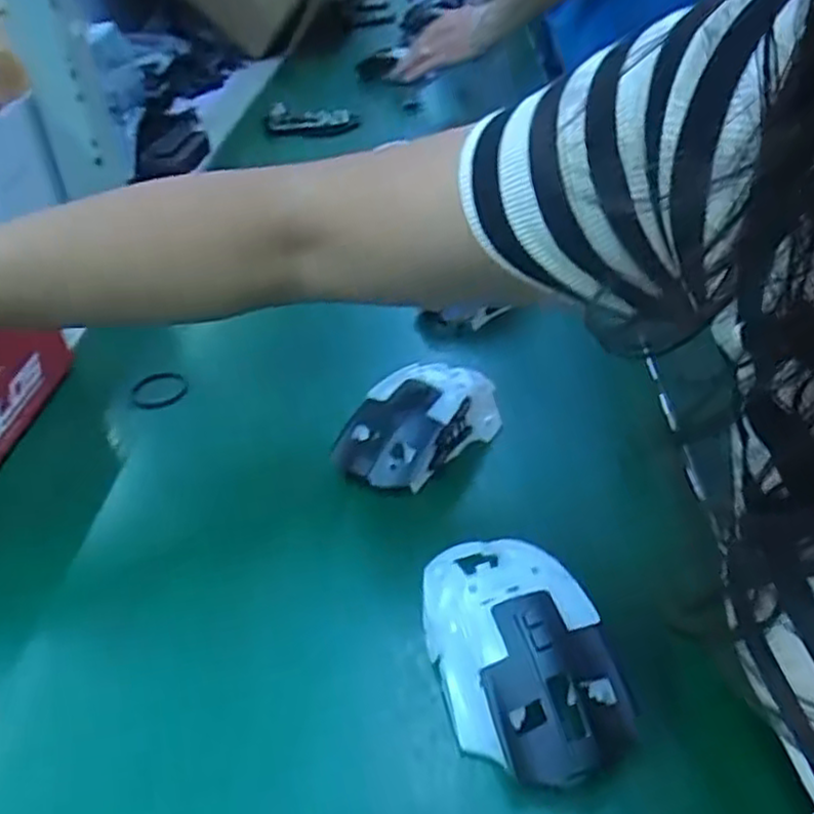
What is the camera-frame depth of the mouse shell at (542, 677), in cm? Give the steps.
Edges: (484, 541), (567, 787)
Actual size parallel to the image plane ≈ 10.6 cm
Size in the image = sqrt((567 - 484)^2 + (787 - 541)^2) = 260 px
Focal length ≈ 740 px
Depth = focal length * actual size / size in the image = 740 * 10.6 / 260 = 30.2 cm
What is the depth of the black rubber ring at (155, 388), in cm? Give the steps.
Edges: (130, 400), (187, 381)
Actual size parallel to the image plane ≈ 4.0 cm
Size in the image = sqrt((187 - 130)^2 + (400 - 381)^2) = 60 px
Depth = focal length * actual size / size in the image = 740 * 4.0 / 60 = 49.3 cm
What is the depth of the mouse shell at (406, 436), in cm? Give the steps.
Edges: (343, 475), (487, 377)
Actual size parallel to the image plane ≈ 9.8 cm
Size in the image = sqrt((487 - 343)^2 + (475 - 377)^2) = 174 px
Depth = focal length * actual size / size in the image = 740 * 9.8 / 174 = 41.7 cm
